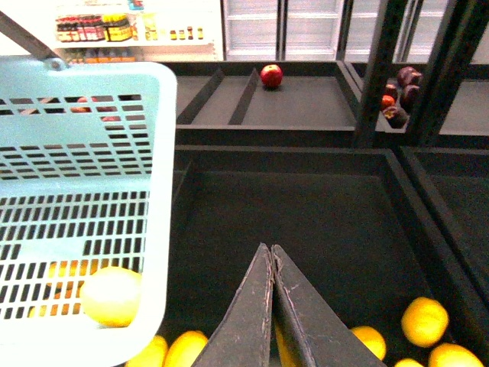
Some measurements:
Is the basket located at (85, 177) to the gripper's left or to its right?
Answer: Left, as far as I can tell.
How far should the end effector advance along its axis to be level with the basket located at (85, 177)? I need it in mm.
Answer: Close to 312 millimetres.
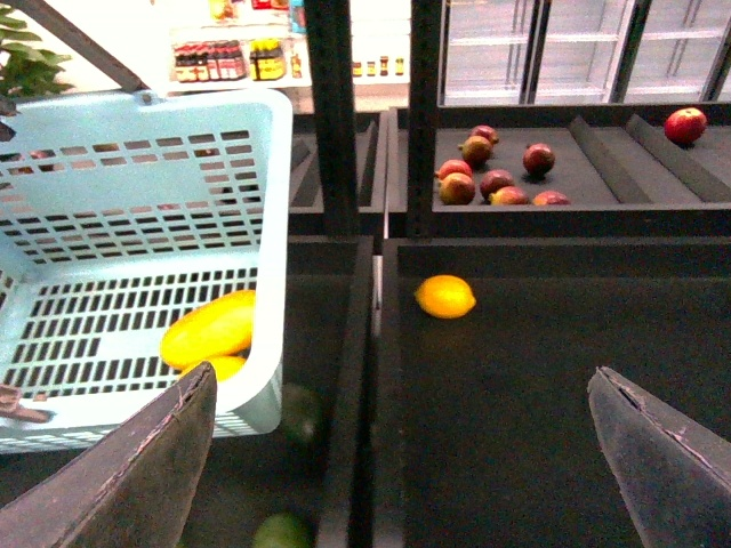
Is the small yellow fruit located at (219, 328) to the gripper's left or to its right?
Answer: Left, as far as I can tell.
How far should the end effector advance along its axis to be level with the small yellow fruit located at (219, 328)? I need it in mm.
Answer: Close to 266 millimetres.
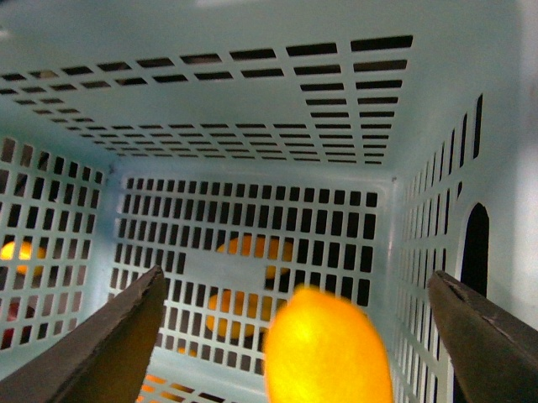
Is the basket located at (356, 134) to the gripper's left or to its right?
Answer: Right, as far as I can tell.
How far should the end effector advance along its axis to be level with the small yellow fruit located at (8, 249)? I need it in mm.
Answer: Close to 164 millimetres.
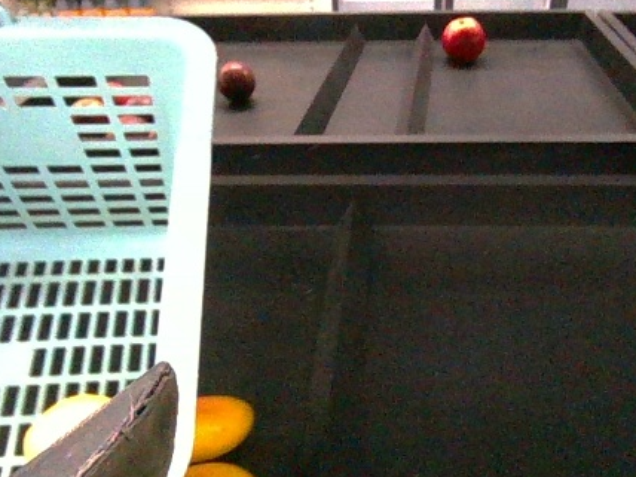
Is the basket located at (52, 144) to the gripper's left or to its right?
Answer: Left, as far as I can tell.
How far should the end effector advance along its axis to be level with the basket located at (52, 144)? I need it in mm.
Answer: Close to 314 millimetres.
